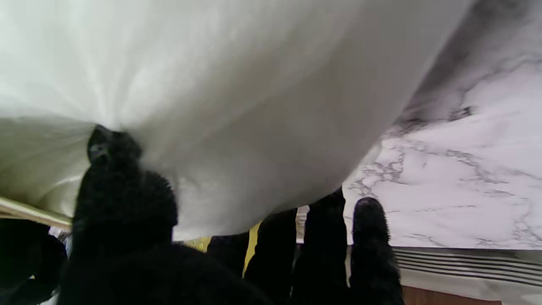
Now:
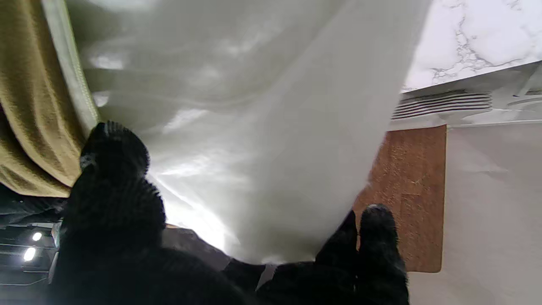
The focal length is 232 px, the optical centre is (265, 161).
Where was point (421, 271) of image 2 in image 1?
out of view
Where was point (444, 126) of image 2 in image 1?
[499, 302]
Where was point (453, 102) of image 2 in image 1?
[504, 268]
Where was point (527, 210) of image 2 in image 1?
out of view
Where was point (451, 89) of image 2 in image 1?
[497, 250]
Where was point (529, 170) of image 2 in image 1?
out of view
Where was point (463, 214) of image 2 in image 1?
out of view
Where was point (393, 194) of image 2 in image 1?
out of view
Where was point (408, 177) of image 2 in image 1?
out of view
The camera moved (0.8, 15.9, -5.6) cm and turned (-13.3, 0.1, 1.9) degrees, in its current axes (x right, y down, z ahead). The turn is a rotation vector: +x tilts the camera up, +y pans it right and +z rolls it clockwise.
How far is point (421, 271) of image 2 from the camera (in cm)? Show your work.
Match in image 1: out of view, so can't triangulate
Estimated depth ≈ 33.5 cm
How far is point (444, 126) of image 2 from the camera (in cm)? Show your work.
Match in image 1: (499, 302)
Lens distortion: too large to triangulate
Estimated depth ≈ 38.1 cm
